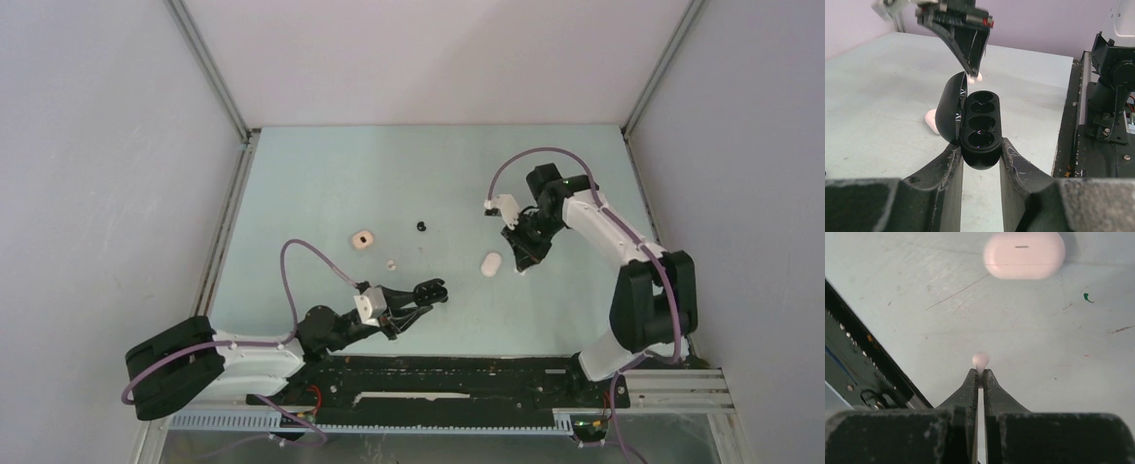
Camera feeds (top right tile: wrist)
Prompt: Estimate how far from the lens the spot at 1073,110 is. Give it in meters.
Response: about 0.458 m

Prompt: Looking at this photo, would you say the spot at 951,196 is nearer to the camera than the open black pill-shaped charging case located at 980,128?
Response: yes

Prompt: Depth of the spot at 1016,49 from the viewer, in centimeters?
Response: about 69.6 cm

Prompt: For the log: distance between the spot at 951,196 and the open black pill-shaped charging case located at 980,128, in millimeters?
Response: about 62 mm

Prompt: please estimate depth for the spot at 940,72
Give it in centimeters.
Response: about 57.9 cm

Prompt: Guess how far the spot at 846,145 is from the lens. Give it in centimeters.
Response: about 37.4 cm

